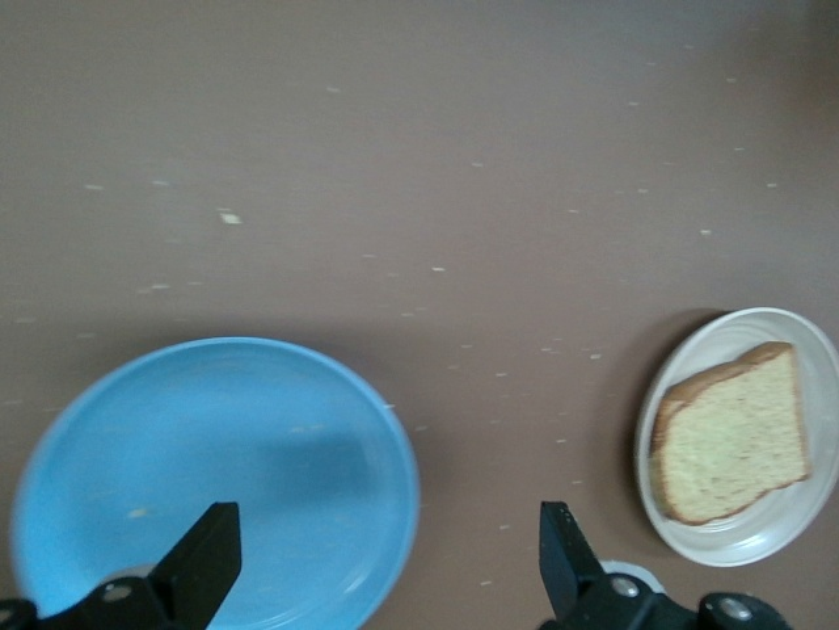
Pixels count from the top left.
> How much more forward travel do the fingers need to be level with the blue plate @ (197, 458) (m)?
0.114 m
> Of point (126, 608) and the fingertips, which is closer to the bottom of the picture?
Point (126, 608)
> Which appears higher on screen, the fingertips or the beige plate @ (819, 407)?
The beige plate @ (819, 407)
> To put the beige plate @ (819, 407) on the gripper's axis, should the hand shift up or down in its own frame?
Down
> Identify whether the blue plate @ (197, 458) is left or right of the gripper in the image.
Left
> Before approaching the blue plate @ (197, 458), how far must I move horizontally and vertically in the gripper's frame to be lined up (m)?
0.116 m to the left and 0.024 m down
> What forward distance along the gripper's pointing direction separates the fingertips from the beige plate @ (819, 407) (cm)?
24.2 cm
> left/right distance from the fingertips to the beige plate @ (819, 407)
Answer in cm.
33.0 cm to the right
